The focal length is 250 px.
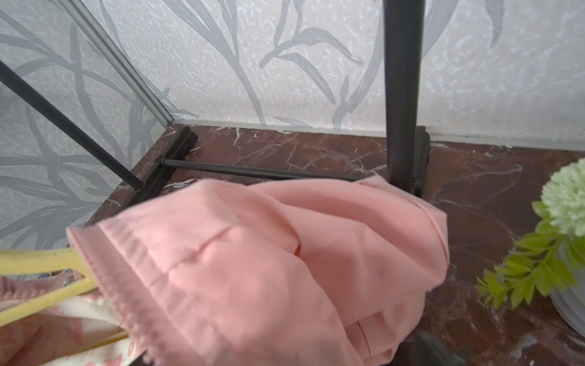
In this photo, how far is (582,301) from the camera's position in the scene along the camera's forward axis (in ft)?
0.66

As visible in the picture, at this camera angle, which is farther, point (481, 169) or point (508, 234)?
point (481, 169)

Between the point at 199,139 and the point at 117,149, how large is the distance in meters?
0.27

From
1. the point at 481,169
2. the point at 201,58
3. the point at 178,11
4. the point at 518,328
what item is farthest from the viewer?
the point at 201,58

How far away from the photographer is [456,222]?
342 millimetres

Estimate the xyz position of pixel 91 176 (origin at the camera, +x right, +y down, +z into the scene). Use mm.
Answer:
(-558, -14, 702)

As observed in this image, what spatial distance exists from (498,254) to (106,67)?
0.94m

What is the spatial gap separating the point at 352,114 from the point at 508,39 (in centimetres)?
24.7

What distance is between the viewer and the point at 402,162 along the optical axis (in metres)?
0.21

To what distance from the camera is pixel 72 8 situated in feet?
2.02

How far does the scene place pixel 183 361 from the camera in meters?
0.07

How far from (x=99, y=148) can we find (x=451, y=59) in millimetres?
632

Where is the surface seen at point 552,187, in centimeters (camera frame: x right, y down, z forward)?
(20.1, 0.4, 19.2)

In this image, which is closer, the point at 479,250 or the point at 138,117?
the point at 479,250

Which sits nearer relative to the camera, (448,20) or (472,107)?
(448,20)

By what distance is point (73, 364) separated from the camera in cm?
15.1

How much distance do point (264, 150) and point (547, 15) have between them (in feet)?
1.52

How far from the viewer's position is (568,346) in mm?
236

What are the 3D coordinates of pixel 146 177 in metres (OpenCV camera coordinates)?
(-0.342, -0.010, 0.589)

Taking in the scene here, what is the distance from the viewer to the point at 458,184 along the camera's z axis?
37.3 centimetres

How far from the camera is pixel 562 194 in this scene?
0.595 ft

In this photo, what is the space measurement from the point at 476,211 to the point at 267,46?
0.44 m

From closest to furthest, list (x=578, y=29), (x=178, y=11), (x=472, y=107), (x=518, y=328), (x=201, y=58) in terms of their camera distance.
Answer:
(x=518, y=328), (x=578, y=29), (x=472, y=107), (x=178, y=11), (x=201, y=58)
